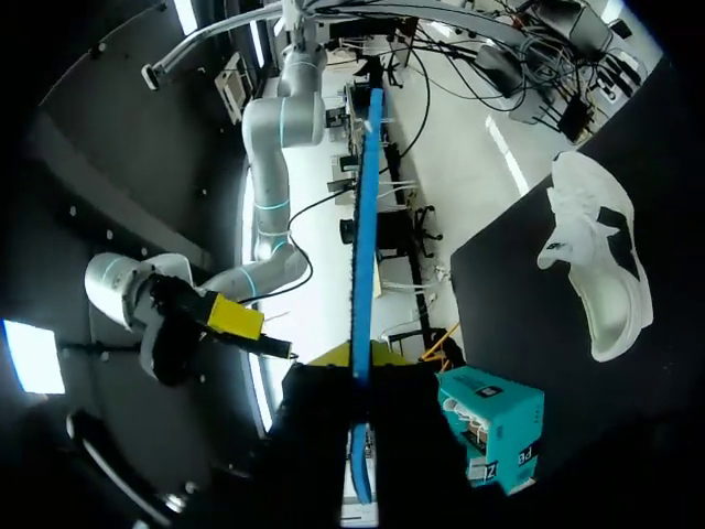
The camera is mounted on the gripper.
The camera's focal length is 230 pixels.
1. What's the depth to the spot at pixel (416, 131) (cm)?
Depth: 257.2 centimetres.
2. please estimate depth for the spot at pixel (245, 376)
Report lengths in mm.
I'd estimate 2577 millimetres.
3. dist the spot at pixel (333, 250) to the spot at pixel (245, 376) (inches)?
They're about 87.4 inches apart.
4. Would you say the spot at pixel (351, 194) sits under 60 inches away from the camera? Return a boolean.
False
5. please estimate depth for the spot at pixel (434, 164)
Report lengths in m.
Approximately 2.352 metres.
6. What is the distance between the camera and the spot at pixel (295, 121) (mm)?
Looks like 403 millimetres.
